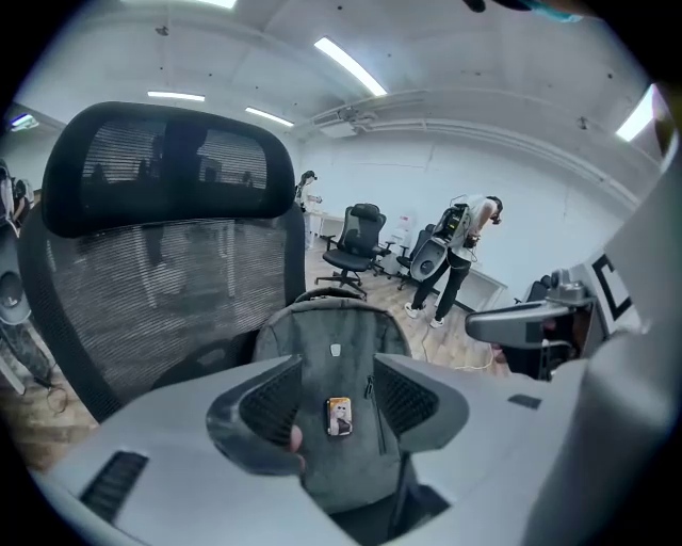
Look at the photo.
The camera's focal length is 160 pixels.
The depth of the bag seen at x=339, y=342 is 0.293 m.
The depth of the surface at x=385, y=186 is 3.038 m.
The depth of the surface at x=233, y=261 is 0.255 m.
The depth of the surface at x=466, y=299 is 2.256 m.
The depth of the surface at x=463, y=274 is 1.373 m.
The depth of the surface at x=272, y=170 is 0.224 m.
